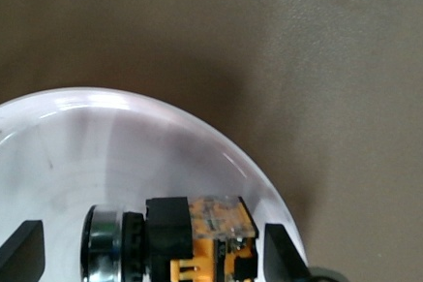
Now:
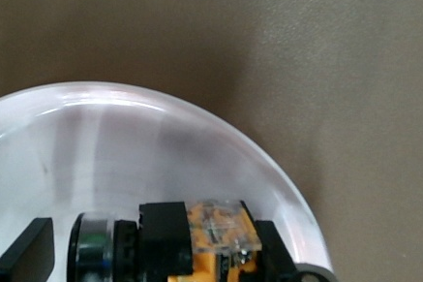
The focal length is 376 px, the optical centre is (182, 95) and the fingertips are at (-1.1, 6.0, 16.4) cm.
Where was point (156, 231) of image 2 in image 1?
[160, 222]
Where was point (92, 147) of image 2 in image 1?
[101, 146]
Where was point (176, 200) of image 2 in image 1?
[180, 195]
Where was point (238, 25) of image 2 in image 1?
[238, 45]
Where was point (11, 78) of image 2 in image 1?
[23, 82]
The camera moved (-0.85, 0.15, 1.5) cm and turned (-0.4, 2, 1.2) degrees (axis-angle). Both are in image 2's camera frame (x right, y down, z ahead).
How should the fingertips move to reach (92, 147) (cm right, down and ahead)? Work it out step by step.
Match in image 1: (101, 146)
Lens distortion: small
Without the rotation = (101, 146) rotated by (0.4, -2, -1.2) degrees = (88, 146)
Disparity in x = 88 - 92 = -4 px, too small to triangulate
Estimated depth: about 15.5 cm
Right of the camera = (x - centre x) * depth / focal length = (92 - 182) * 15.5 / 376 = -3.7 cm
Down from the camera = (y - centre y) * depth / focal length = (147 - 95) * 15.5 / 376 = 2.1 cm
Offset = (right, down, depth) - fingertips = (-3.7, 2.1, 15.5) - (-1.1, 6.0, 16.4) = (-2.6, -3.9, -0.9) cm
Would closing now pinch that exact spot? no
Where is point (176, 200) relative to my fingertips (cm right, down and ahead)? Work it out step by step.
Match in image 1: (180, 195)
Lens distortion: small
Without the rotation = (180, 195) rotated by (0.4, -2, -1.2) degrees = (169, 192)
Disparity in y = 192 - 200 = -8 px, too small to triangulate
Estimated depth: about 15.6 cm
Right of the camera = (x - centre x) * depth / focal length = (176 - 182) * 15.6 / 376 = -0.2 cm
Down from the camera = (y - centre y) * depth / focal length = (200 - 95) * 15.6 / 376 = 4.4 cm
Offset = (right, down, depth) - fingertips = (-0.2, 4.4, 15.6) - (-1.1, 6.0, 16.4) = (0.9, -1.6, -0.8) cm
Would closing now pinch that exact spot? maybe
